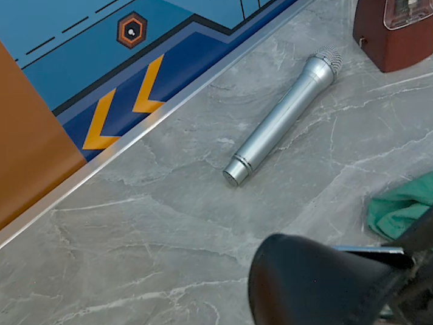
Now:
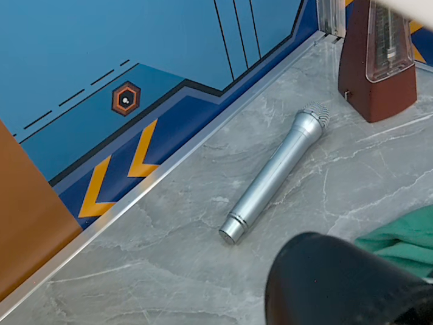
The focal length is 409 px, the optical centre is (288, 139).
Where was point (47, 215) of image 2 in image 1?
[51, 144]
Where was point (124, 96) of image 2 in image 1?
[130, 27]
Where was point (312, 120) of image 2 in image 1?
[323, 66]
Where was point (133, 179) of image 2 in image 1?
[138, 114]
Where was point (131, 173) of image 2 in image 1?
[136, 108]
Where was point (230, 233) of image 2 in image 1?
[234, 175]
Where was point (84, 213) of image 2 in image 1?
[88, 145]
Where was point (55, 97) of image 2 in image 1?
[58, 23]
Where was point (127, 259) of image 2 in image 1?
[130, 193]
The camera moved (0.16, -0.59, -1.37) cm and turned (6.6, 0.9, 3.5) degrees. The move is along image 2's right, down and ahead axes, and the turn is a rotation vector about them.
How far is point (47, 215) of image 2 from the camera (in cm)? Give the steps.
In image 1: (51, 144)
Lens distortion: small, but non-square pixels can throw off triangulation
Estimated depth ≈ 53.0 cm
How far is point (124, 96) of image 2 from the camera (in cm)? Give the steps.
In image 1: (130, 27)
Lens distortion: small, but non-square pixels can throw off triangulation
Estimated depth ≈ 55.8 cm
